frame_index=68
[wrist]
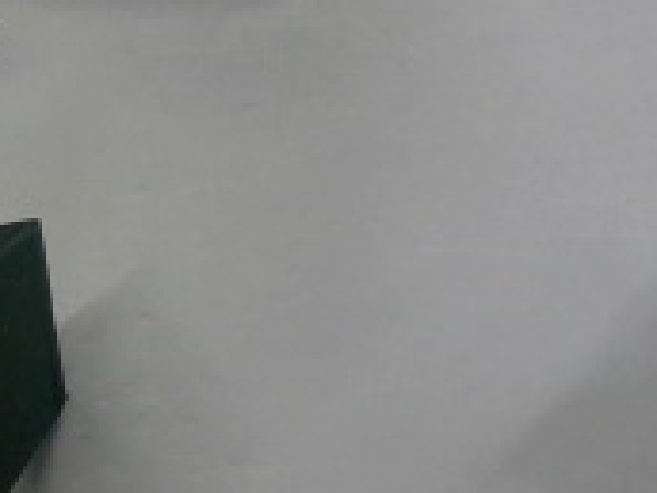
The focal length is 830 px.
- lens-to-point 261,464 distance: 9.7 cm.
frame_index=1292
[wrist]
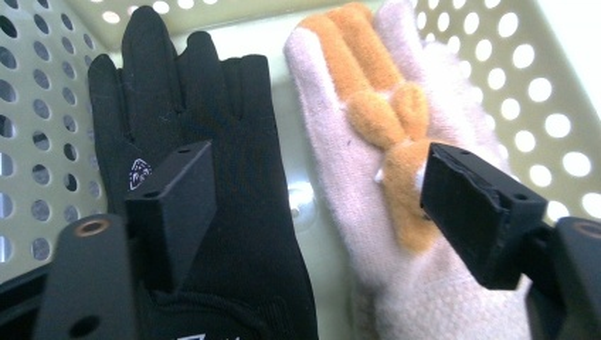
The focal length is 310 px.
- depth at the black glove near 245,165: 14.1 cm.
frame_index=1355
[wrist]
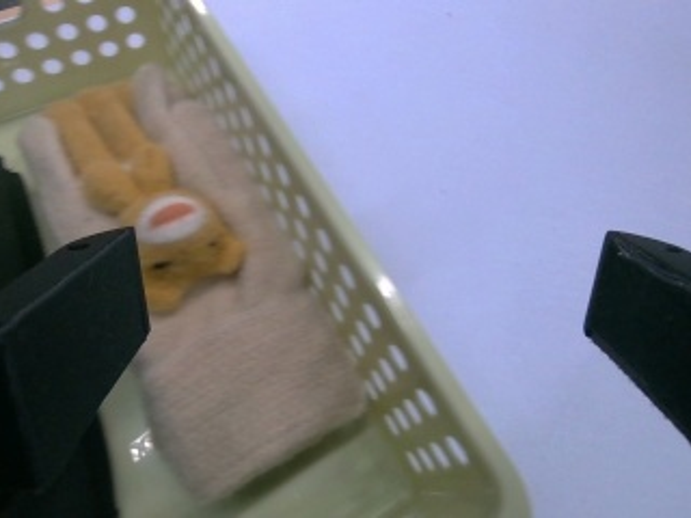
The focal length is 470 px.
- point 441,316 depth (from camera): 22.2 cm.
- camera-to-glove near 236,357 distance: 16.1 cm.
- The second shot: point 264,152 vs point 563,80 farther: Point 264,152.
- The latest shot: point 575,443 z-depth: 20.2 cm.
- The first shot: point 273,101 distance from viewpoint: 12.1 cm.
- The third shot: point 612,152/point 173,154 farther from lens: Point 612,152.
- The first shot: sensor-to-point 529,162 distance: 11.6 cm.
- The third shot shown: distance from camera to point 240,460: 15.2 cm.
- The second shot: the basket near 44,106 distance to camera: 13.4 cm.
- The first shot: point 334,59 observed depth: 12.4 cm.
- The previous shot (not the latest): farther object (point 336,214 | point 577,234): Point 336,214.
